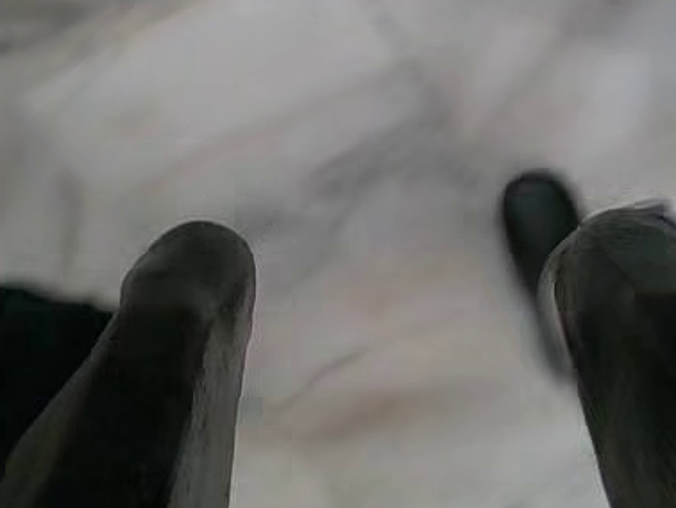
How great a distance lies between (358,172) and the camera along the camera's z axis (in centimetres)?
61.3

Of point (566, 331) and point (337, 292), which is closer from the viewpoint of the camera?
point (566, 331)

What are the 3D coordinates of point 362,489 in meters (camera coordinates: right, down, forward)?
(0.022, 0.215, 0.661)

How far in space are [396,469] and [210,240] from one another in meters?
0.60

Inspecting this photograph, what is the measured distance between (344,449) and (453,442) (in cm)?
9.9

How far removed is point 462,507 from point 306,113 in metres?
0.38

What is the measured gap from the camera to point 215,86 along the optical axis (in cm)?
61.2

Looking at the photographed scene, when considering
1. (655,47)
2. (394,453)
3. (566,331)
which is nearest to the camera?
(566,331)

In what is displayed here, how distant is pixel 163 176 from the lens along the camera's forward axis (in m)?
0.63

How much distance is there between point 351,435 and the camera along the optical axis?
0.65 metres

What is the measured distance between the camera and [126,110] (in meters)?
0.63

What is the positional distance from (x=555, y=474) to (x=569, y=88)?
0.34 meters

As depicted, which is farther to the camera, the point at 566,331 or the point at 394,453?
the point at 394,453

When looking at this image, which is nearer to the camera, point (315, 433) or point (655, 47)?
point (655, 47)

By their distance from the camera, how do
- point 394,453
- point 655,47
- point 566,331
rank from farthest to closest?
point 394,453, point 655,47, point 566,331

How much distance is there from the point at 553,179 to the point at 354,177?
16.8 centimetres

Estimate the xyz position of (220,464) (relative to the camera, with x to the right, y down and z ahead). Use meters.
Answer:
(-0.014, 0.024, 0.084)

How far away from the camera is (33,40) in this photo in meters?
0.63

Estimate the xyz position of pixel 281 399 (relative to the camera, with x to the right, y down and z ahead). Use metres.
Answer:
(-0.051, 0.132, 0.656)

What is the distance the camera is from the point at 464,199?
611 mm

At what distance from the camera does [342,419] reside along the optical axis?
651mm

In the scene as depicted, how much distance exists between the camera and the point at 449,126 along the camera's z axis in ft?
1.96

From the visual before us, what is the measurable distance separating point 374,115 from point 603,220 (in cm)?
51.6
